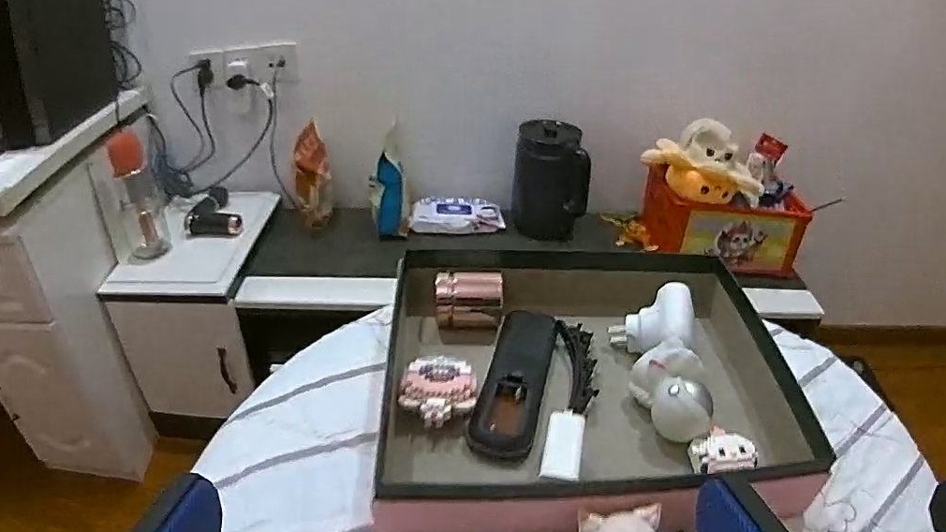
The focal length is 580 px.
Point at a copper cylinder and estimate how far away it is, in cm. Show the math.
Pixel: (467, 301)
Edges: (434, 301), (503, 301)
Size in pixels = 503 - 434 = 69 px
Physical size ~ 5.4 cm
Distance from the camera = focal length * physical size / size in pixels = 580 * 5.4 / 69 = 45.4 cm
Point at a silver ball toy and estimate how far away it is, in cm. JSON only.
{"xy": [677, 403], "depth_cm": 35.3}
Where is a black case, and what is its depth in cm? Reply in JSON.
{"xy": [509, 388], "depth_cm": 40.3}
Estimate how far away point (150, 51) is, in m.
1.08
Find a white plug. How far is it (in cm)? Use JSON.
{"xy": [665, 318], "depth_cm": 41.5}
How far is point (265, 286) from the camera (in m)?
1.06
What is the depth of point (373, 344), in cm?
46.4
